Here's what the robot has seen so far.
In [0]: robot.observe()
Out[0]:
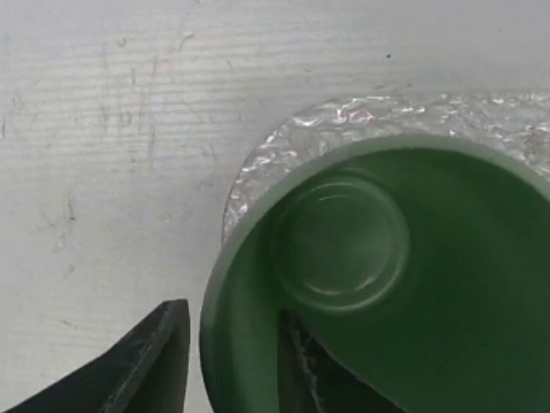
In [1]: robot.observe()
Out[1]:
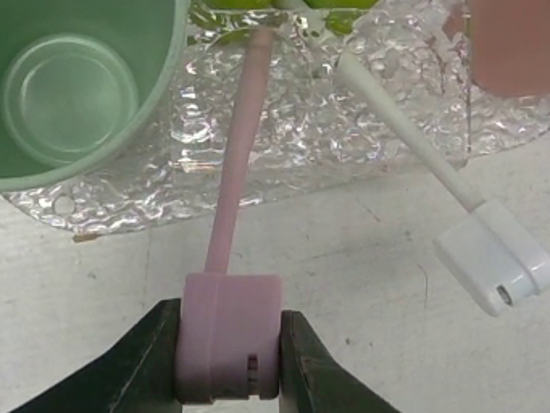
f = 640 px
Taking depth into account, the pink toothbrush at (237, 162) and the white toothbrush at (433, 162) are 0.059 m apart.
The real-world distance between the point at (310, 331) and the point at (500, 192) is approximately 0.213 m.
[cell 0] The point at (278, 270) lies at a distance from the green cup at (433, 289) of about 0.065 m.
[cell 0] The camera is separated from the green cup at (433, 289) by 0.220 m.
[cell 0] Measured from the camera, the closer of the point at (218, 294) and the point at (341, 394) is the point at (341, 394).
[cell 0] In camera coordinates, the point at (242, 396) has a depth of 0.147 m.
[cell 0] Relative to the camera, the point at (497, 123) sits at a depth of 0.258 m.
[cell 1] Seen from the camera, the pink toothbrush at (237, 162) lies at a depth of 0.181 m.
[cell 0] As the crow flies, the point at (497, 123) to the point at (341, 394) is 0.195 m.
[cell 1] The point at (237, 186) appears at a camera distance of 0.172 m.
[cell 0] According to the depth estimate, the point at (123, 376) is 0.096 m from the camera.
